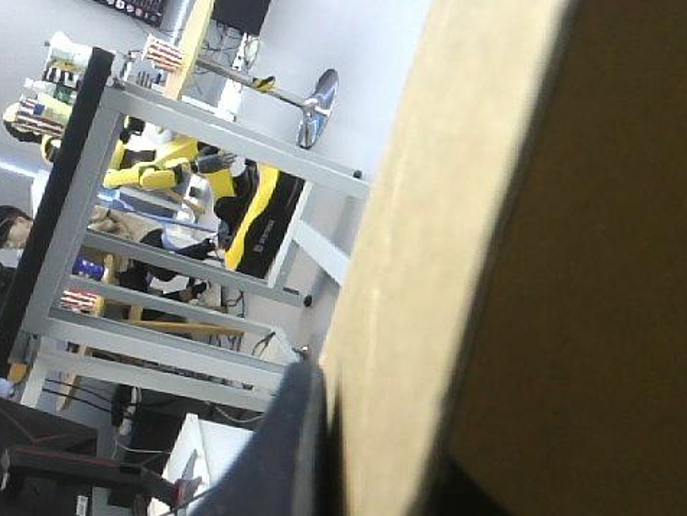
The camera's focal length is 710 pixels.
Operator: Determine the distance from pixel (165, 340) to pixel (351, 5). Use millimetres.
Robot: I get 2377 millimetres.
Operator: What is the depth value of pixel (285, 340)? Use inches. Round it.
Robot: Its depth is about 130 inches.
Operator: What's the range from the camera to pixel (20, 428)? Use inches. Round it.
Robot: I'd say 65 inches.
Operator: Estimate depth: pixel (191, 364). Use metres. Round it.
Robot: Approximately 2.01 metres.
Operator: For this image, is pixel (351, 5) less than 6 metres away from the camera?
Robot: Yes
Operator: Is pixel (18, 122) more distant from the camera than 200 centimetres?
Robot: Yes
